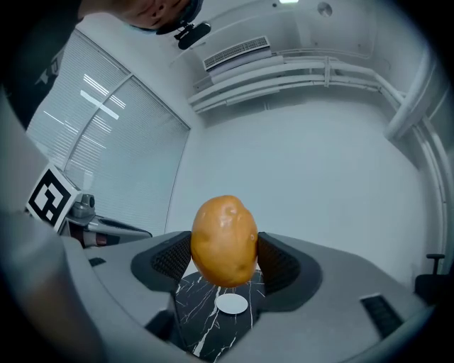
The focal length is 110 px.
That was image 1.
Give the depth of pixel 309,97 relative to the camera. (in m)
1.092 m
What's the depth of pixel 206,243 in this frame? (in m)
0.074 m
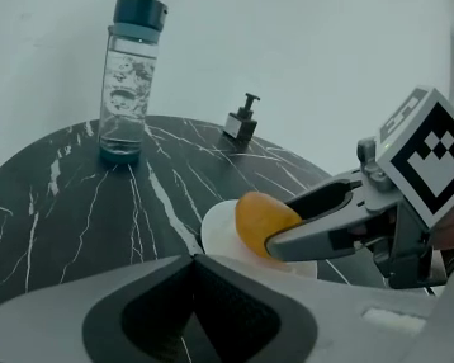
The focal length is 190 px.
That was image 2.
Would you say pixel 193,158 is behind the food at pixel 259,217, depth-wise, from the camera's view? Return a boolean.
true
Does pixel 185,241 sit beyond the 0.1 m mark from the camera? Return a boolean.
true
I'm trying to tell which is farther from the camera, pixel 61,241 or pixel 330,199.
pixel 330,199
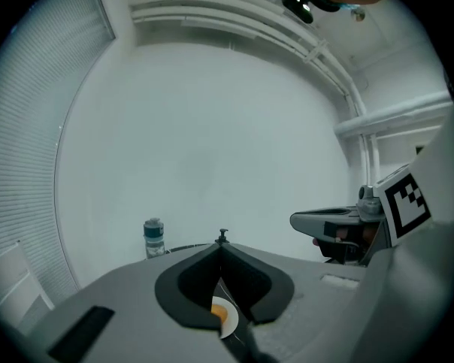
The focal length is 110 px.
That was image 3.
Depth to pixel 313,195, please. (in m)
1.047 m
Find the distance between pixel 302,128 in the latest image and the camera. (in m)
1.037 m
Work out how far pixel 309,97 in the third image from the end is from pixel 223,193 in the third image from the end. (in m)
1.843 m
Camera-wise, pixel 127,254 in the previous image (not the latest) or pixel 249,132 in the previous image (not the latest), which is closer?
pixel 127,254 in the previous image (not the latest)
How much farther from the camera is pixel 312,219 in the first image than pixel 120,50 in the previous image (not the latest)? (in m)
0.567 m
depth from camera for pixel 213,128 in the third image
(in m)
0.785 m
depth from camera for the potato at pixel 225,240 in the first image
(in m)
0.073 m
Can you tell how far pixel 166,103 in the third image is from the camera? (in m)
0.686 m
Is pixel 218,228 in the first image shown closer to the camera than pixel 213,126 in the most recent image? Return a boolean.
true
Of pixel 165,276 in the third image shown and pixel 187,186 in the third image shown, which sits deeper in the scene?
pixel 187,186 in the third image shown
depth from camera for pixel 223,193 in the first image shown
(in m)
1.215 m
